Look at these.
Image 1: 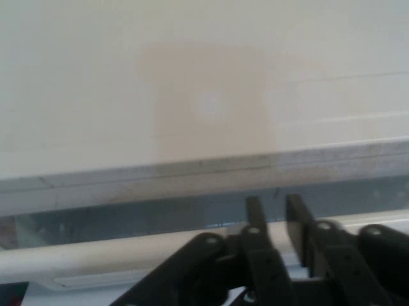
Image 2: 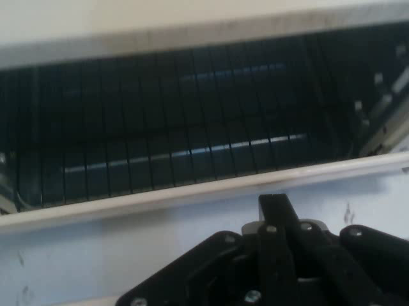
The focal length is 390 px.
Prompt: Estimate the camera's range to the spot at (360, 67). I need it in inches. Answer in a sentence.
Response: In camera coordinates, the spot at (360, 67) has a depth of 15.4 in.

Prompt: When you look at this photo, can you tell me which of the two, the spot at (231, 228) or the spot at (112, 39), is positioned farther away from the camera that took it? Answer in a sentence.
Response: Of the spot at (231, 228) and the spot at (112, 39), the one sitting further away is the spot at (231, 228).

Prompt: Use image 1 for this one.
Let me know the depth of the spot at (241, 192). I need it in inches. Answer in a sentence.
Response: Seen from the camera, the spot at (241, 192) lies at a depth of 10.8 in.

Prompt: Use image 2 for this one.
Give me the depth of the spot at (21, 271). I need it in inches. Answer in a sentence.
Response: In camera coordinates, the spot at (21, 271) has a depth of 15.9 in.

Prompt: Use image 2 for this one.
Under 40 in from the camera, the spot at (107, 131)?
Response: yes

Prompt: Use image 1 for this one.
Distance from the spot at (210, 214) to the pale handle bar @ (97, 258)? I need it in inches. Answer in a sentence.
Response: The segment joining the pale handle bar @ (97, 258) and the spot at (210, 214) has a length of 11.5 in.

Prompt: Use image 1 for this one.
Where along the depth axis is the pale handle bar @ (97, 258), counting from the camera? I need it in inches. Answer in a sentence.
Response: The image puts the pale handle bar @ (97, 258) at a depth of 8.7 in.

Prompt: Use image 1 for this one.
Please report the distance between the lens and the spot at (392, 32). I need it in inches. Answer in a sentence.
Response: In camera coordinates, the spot at (392, 32) has a depth of 11.3 in.

